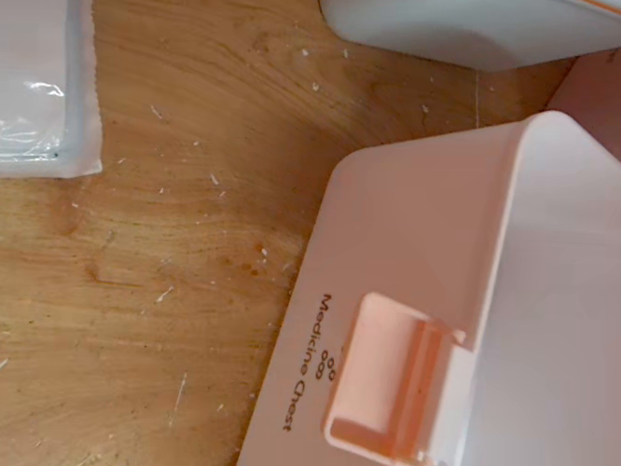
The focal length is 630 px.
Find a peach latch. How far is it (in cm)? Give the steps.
Location: (396, 413)
Edges: (340, 366), (468, 407)
Span in the image = sqrt((468 - 340)^2 + (407 - 366)^2) = 134 px
Actual span: about 4.2 cm
Distance = focal length * actual span / span in the image = 630 * 4.2 / 134 = 19.7 cm
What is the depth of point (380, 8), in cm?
30.3
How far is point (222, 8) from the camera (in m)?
0.304
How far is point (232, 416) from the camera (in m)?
0.288
